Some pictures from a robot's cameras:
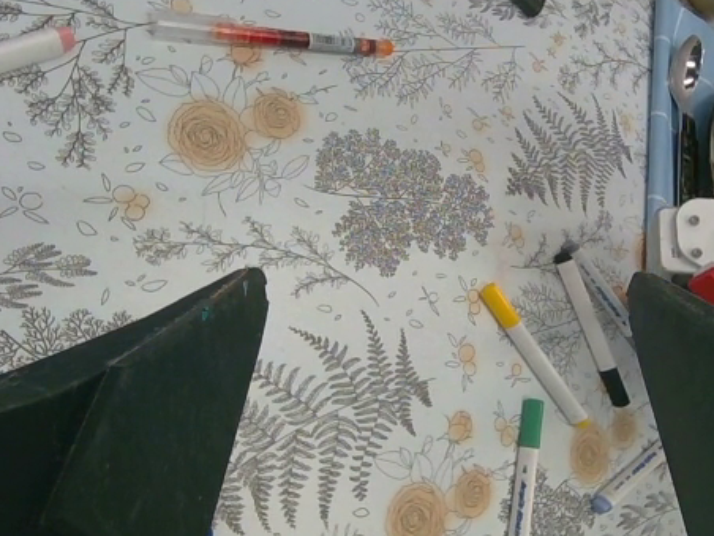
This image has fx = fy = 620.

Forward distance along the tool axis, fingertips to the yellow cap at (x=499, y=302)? 0.129 m
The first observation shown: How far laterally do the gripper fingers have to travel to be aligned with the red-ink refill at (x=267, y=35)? 0.102 m left
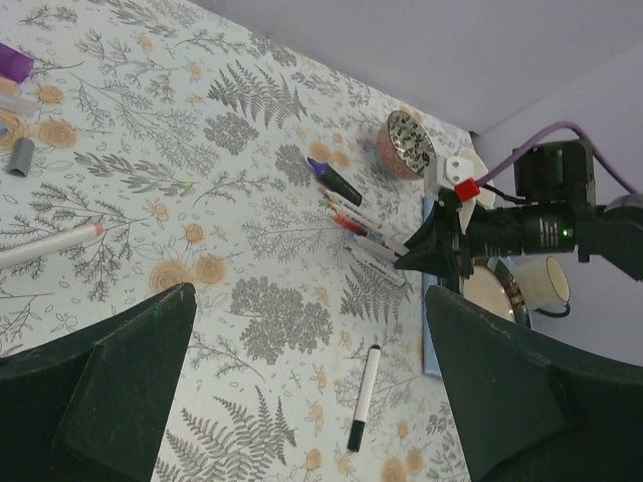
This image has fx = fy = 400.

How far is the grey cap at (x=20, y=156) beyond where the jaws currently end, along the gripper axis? 0.165 m
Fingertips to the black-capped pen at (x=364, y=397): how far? 0.345 m
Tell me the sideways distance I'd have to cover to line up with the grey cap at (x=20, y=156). 0.229 m left
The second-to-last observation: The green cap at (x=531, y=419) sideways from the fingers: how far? 0.052 m right
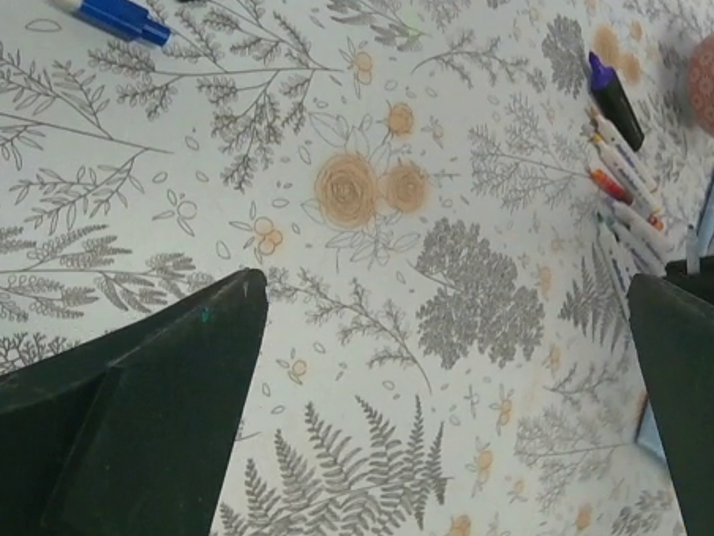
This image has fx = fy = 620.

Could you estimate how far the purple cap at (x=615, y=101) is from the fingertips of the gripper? 0.383 m
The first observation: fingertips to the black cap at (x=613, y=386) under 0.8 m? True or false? true
